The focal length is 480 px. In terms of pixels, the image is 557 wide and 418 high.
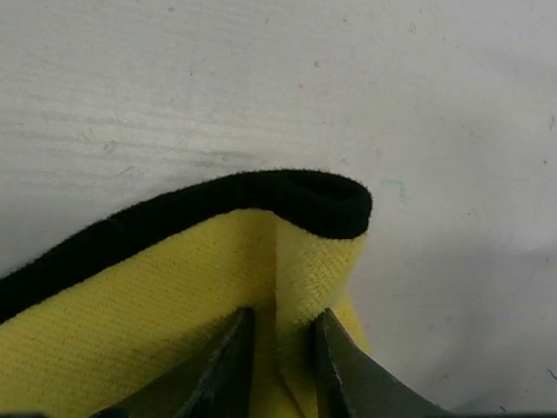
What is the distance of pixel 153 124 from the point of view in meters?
0.143

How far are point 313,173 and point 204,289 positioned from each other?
0.171 ft

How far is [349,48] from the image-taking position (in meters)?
0.174

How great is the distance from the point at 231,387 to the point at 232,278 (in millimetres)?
45

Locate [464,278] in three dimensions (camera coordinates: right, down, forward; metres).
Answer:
(0.082, 0.031, 0.203)

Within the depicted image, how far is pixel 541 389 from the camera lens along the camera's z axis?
0.231 meters

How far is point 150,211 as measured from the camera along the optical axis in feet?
0.456

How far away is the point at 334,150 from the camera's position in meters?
0.172

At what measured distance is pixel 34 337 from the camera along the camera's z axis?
0.122 metres

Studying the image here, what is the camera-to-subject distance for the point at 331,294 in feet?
0.464

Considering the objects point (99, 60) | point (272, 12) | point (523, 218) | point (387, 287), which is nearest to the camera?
point (99, 60)

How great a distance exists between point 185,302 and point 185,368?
0.043 meters

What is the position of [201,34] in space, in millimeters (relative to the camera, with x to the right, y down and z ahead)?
(-23, -52, 149)

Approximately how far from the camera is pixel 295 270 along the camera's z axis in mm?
134

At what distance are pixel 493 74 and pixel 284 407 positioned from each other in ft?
0.547

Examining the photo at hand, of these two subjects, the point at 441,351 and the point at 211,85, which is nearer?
the point at 211,85

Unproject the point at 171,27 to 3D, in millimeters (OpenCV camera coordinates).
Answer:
(-31, -53, 145)

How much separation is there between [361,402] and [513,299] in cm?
17.4

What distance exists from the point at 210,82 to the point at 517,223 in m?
0.157

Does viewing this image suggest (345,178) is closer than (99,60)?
No

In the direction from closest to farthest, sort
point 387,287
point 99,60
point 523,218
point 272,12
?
point 99,60, point 272,12, point 387,287, point 523,218

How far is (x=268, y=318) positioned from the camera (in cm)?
14.7
